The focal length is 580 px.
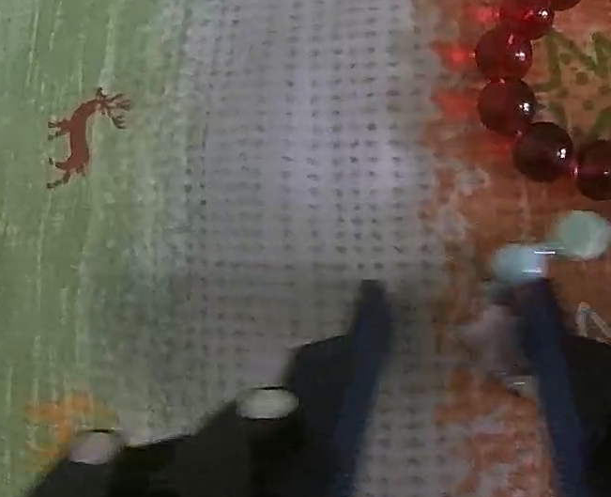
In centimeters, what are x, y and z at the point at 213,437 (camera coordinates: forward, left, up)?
(8.2, 1.5, -2.8)

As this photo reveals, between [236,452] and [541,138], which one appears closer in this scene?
[236,452]

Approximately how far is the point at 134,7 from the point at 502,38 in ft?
0.359

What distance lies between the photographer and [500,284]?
0.118 m

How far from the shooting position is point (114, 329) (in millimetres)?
143

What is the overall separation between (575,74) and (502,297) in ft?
0.184

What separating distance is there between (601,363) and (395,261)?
0.052m

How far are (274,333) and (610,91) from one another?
96 millimetres

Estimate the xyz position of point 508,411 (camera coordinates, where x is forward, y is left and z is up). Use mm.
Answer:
(113, -41, -35)

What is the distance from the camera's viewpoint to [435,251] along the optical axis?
12.3 centimetres

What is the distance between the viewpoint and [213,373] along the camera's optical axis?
13.3cm

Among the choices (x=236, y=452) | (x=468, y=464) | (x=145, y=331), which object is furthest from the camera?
(x=145, y=331)

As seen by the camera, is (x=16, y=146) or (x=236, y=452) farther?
(x=16, y=146)

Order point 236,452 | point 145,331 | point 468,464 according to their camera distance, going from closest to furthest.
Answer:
point 236,452 < point 468,464 < point 145,331

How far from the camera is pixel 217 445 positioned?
0.080 metres

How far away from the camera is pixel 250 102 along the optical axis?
14.2 centimetres

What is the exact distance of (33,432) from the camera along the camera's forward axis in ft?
0.485

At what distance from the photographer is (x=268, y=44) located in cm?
14.4

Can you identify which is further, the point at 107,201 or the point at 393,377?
the point at 107,201

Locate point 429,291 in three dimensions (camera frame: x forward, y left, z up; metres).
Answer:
(0.122, -0.026, -0.009)

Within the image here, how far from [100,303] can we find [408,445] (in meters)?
0.084

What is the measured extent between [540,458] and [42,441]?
129 mm

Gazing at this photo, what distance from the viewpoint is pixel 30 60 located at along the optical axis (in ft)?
0.565
